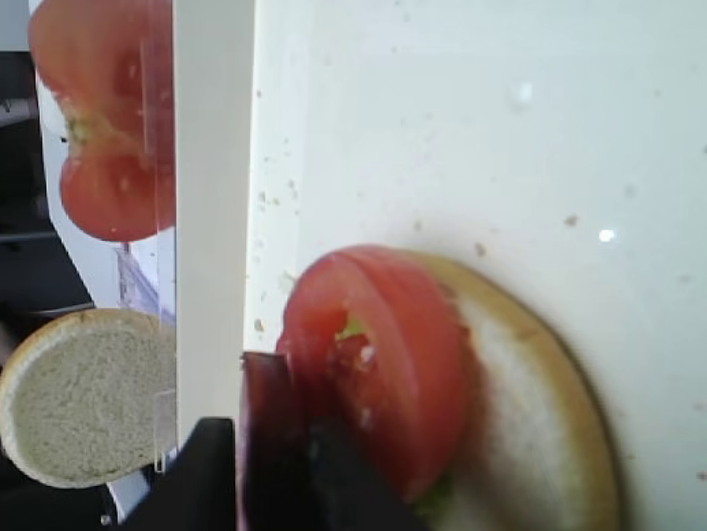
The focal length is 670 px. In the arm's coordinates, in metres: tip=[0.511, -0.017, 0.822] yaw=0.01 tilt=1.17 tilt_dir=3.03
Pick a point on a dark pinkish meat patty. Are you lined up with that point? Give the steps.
Dark pinkish meat patty: at (272, 526)
Where the gripper would land if lowered vertically: (485, 423)
Gap right in the picture ~ 0.014 m, after correcting for the viewing angle (in raw pixels, the point is left of the landing spot)
Gap up in the picture ~ -0.002 m
Picture right, in the arm's axes = (cos(yaw), sin(yaw)) = (cos(0.01), sin(0.01)) = (1.000, 0.010)
Picture up, in the arm's axes = (-sin(yaw), cos(yaw)) = (-0.010, 1.000)
Move = gap right * picture right + gap up * picture up = 0.014 * (1.000, 0.010) + (-0.002) * (-0.010, 1.000) = (0.014, -0.002) m
Goal = tip + move = (0.511, -0.017) + (0.014, -0.002) = (0.525, -0.019) m
Distance to move = sqrt(0.014**2 + (-0.002)**2) = 0.014 m
Lined up (within 0.02 m)? 0.014 < 0.02, so yes
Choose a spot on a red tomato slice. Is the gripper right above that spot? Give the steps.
Red tomato slice: at (393, 361)
Where the gripper would land if lowered vertically: (485, 423)
Gap right in the picture ~ 0.005 m, after correcting for the viewing angle (in raw pixels, the point is left of the landing spot)
Gap up in the picture ~ 0.019 m
Picture right, in the arm's axes = (cos(yaw), sin(yaw)) = (cos(0.01), sin(0.01)) = (1.000, 0.010)
Picture up, in the arm's axes = (-sin(yaw), cos(yaw)) = (-0.010, 1.000)
Move = gap right * picture right + gap up * picture up = 0.005 * (1.000, 0.010) + 0.019 * (-0.010, 1.000) = (0.005, 0.019) m
Goal = tip + move = (0.511, -0.017) + (0.005, 0.019) = (0.516, 0.002) m
Distance to move = sqrt(0.005**2 + 0.019**2) = 0.01965 m
Lined up (within 0.02 m)? 0.01965 < 0.02, so yes
